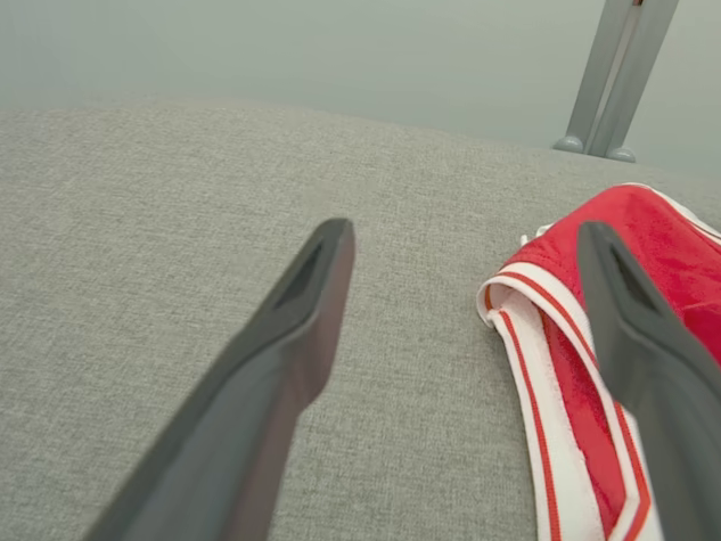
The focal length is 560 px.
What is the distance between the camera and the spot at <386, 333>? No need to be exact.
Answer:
I'd say 250 mm.
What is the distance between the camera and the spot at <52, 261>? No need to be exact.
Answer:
I'd say 280 mm.
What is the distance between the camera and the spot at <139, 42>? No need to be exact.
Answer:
I'd say 740 mm.
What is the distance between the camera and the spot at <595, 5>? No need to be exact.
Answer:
I'd say 587 mm.
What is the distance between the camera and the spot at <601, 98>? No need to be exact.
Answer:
I'd say 658 mm.
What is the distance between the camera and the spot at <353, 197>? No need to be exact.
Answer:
I'd say 326 mm.
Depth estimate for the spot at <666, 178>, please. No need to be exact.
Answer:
The camera is 386 mm from the spot at <666, 178>.
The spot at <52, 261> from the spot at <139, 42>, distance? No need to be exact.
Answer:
564 mm or so.
